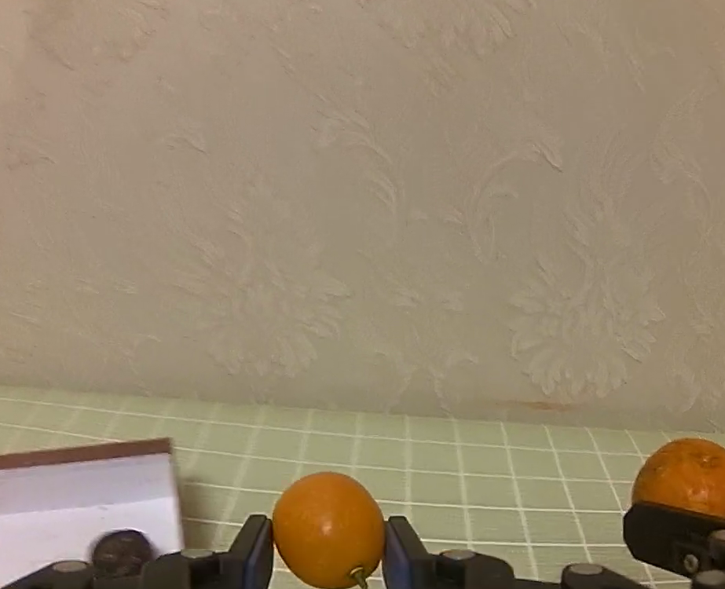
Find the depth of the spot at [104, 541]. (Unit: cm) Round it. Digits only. 27
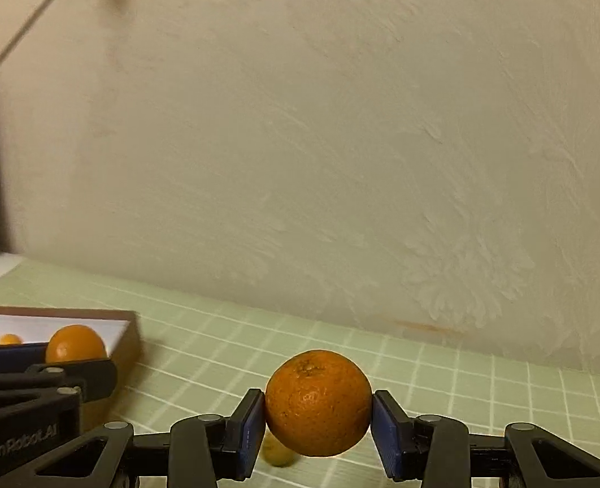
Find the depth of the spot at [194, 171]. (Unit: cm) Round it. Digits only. 49
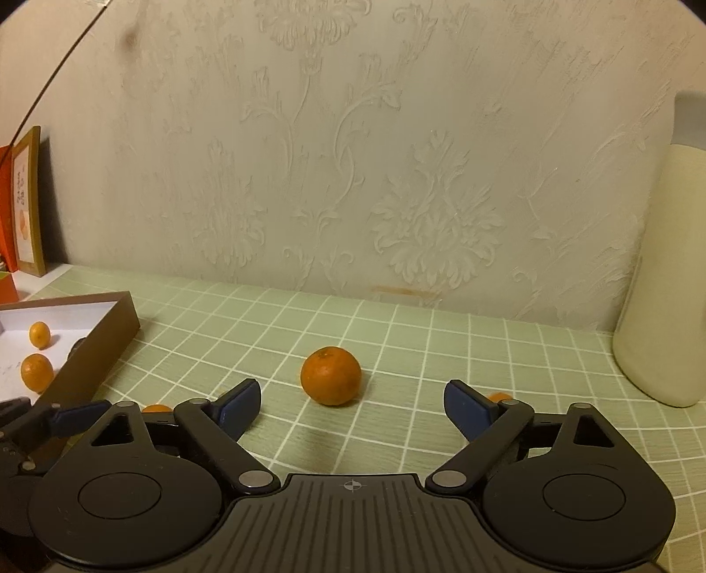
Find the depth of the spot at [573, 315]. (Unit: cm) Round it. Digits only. 32
